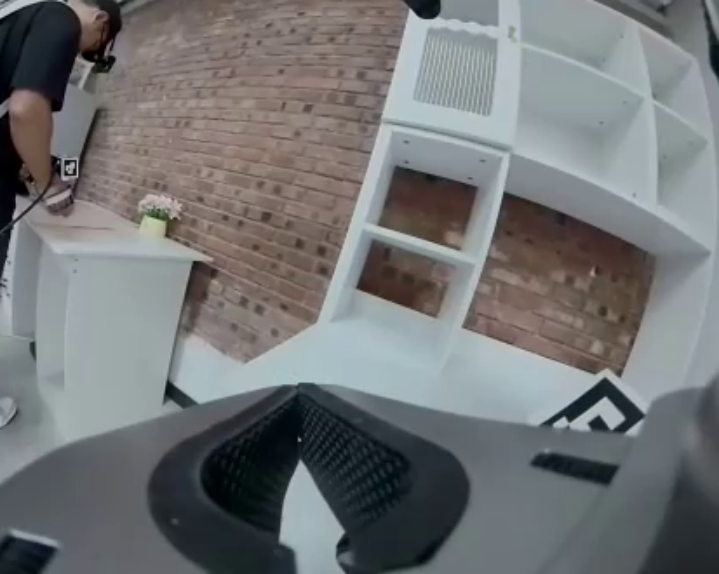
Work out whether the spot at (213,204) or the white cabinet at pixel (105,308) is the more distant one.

the spot at (213,204)

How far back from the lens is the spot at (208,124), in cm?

92.0 cm

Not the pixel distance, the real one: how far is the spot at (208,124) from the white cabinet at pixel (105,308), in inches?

36.5 in

